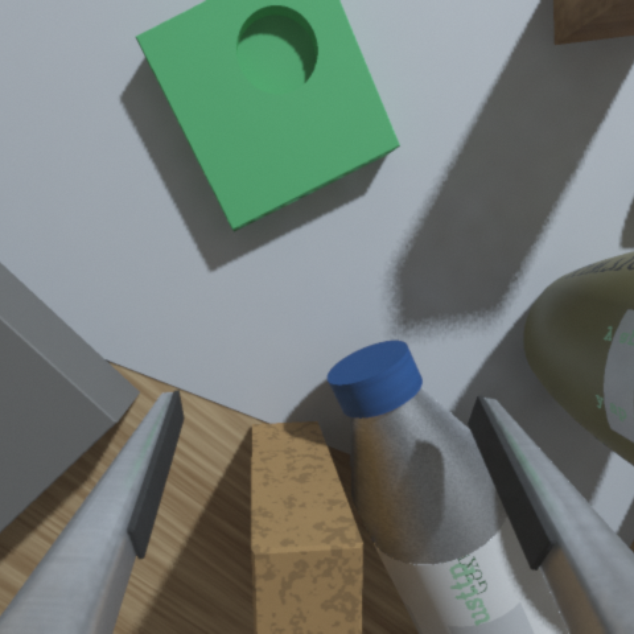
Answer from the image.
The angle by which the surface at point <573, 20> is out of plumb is 0°.
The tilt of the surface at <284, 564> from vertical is 90°.
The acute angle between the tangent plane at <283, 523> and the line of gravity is 0°.
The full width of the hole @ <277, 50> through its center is 1 inch.
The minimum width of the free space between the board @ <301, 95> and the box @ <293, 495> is 3 inches.
